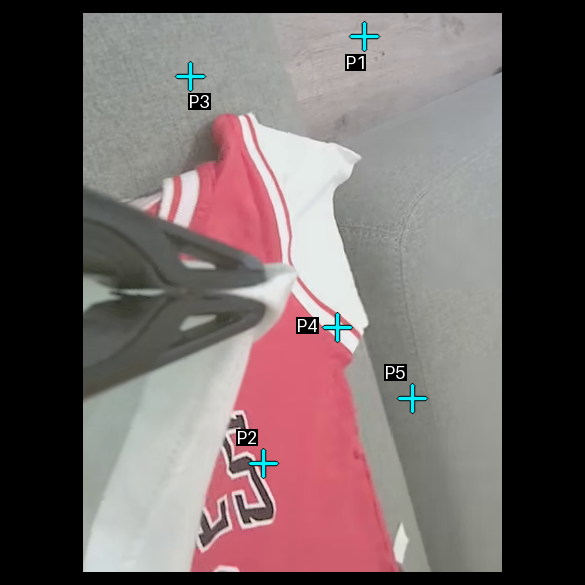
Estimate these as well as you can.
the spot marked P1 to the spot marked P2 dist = 0.946 m.
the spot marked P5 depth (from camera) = 0.541 m.
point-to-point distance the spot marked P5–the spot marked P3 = 0.395 m.
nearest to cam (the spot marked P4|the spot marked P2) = The spot marked P2.
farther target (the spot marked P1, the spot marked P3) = The spot marked P1.
